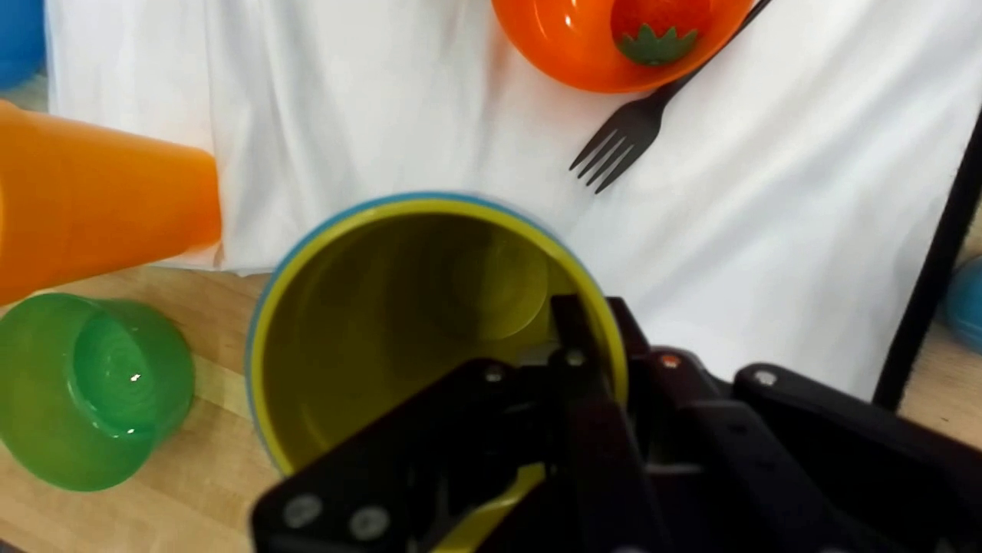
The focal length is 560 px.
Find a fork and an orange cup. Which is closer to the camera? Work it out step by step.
Fork: pixel (629, 130), depth ≈ 29.6 cm
Orange cup: pixel (116, 200), depth ≈ 24.6 cm
Depths: 24.6 < 29.6
Answer: orange cup
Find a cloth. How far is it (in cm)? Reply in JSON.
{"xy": [729, 231], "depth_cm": 29.4}
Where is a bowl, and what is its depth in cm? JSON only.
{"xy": [560, 46], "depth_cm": 28.7}
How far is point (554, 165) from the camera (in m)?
0.305
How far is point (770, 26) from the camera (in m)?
0.277
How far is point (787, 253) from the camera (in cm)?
29.0
